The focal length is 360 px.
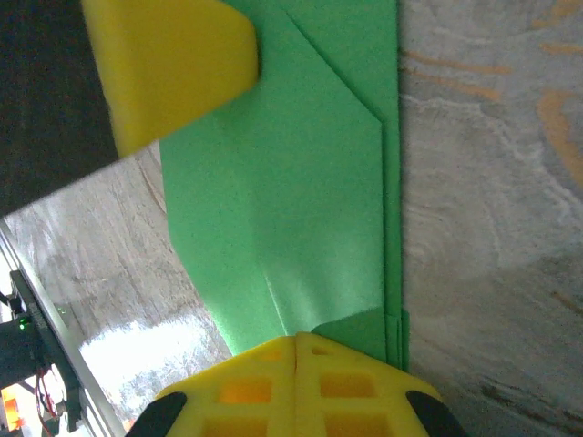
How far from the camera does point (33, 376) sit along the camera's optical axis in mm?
355

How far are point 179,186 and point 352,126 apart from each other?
2.89 inches

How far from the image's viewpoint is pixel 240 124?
9.4 cm

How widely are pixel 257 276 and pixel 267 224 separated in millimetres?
17

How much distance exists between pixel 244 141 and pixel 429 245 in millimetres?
54

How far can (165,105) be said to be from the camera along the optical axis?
67 millimetres

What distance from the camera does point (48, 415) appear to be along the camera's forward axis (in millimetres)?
349

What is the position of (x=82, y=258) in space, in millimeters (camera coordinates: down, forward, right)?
(25, 226, -134)

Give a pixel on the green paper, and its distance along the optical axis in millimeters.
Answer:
(291,200), 86 millimeters

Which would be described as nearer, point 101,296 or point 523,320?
point 523,320

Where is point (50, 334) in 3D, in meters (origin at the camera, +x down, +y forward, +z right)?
(0.114, 0.346, -0.238)

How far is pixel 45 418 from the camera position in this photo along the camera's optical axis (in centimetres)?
35.1

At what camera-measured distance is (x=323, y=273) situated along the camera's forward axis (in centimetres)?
8.3

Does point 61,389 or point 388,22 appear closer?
point 388,22

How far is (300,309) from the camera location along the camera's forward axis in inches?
3.59

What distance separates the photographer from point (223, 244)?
4.36 inches

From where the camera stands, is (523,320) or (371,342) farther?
(371,342)

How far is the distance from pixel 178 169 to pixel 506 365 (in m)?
0.105
